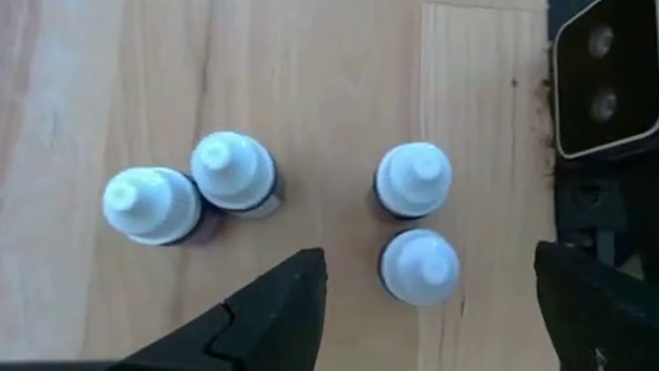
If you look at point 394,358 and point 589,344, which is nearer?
point 589,344

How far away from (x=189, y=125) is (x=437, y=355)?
0.101 meters

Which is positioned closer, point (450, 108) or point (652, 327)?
point (652, 327)

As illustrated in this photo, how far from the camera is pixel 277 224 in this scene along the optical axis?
0.141 meters

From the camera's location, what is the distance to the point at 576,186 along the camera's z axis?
5.50 inches

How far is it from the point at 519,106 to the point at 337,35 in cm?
6.4

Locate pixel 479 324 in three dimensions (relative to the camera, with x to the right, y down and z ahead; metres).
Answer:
(0.045, 0.042, 0.137)

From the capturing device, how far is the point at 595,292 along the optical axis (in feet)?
0.251

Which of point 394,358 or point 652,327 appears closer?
point 652,327

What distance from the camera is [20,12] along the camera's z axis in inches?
5.89

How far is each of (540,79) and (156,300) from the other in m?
0.137

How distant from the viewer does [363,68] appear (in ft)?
0.483

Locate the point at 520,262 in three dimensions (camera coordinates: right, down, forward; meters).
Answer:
(0.060, 0.024, 0.139)

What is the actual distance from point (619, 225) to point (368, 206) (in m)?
0.081

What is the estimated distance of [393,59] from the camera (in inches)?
5.81

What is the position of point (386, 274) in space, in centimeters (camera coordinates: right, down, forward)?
(1.4, 2.1, 10.9)

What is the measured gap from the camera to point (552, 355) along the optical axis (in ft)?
0.444

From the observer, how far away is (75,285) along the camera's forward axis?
139mm

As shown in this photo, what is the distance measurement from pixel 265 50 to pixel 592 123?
0.325ft

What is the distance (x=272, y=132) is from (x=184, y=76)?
0.105 feet

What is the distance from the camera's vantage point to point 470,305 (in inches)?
5.41
